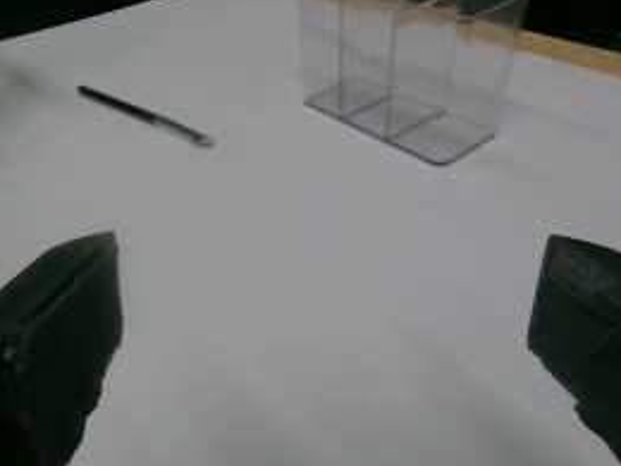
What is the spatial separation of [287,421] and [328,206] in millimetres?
131

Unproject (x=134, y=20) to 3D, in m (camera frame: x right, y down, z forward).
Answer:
(-0.190, -0.230, 0.550)

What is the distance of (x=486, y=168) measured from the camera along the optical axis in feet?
1.023

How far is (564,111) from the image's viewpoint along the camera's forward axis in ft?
1.184

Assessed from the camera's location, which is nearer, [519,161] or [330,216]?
[330,216]

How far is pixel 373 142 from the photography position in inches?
13.34

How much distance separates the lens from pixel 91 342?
0.080 meters

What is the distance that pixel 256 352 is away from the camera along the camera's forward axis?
21.4 cm

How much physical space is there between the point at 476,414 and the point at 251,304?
102 millimetres

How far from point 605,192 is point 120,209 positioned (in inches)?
10.57

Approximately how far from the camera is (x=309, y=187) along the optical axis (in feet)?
0.992

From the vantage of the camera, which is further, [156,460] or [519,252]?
[519,252]

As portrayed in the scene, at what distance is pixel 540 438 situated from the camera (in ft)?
0.603

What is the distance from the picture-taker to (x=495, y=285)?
0.785ft

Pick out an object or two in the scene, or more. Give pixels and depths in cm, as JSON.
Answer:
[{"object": "organiser", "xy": [414, 53], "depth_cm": 28.7}, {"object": "pen", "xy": [144, 115], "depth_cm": 37.2}]

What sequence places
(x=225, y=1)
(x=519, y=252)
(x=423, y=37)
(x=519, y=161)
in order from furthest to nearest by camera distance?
(x=225, y=1) > (x=519, y=161) > (x=423, y=37) > (x=519, y=252)

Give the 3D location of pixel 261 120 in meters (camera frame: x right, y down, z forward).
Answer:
(-0.035, -0.079, 0.366)

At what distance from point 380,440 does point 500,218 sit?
14.2 cm
